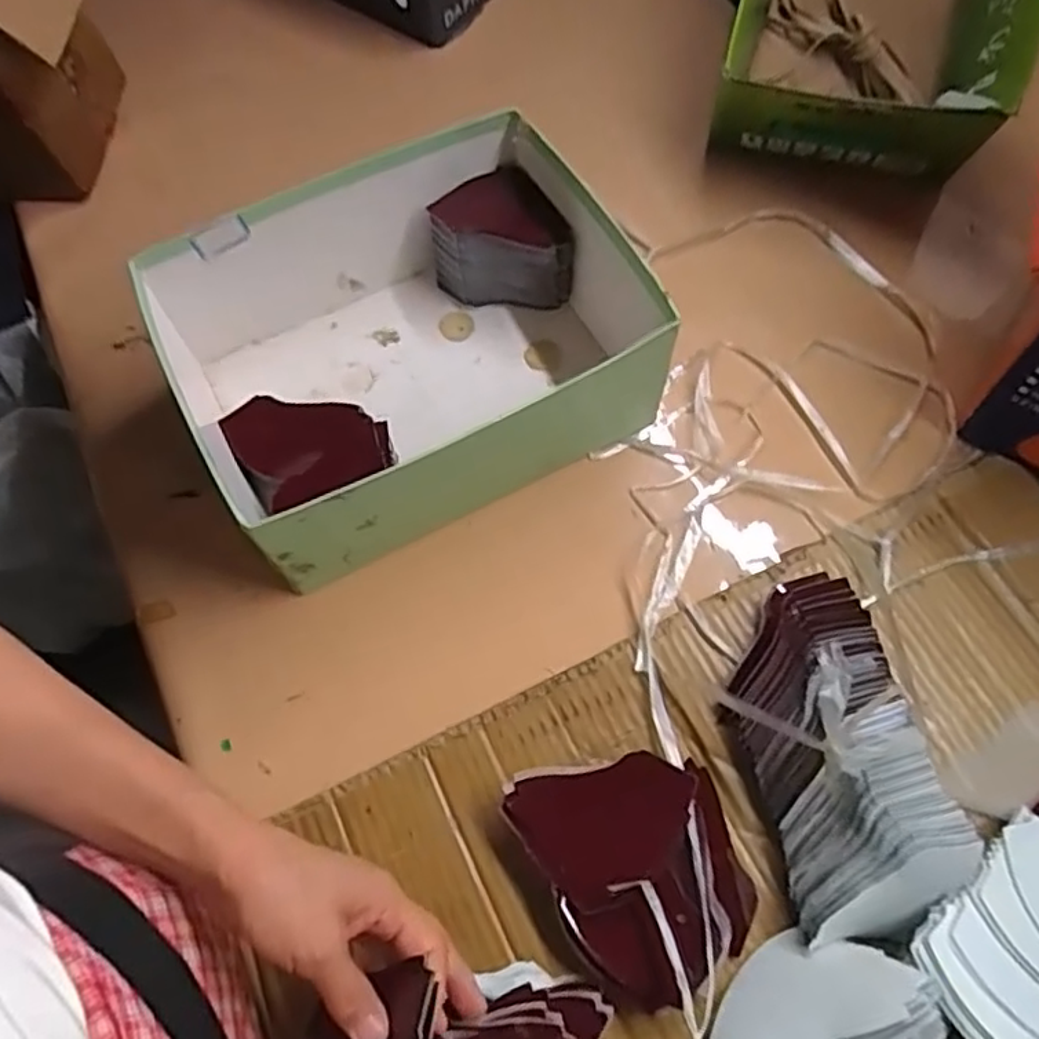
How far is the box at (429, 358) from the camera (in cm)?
54.5
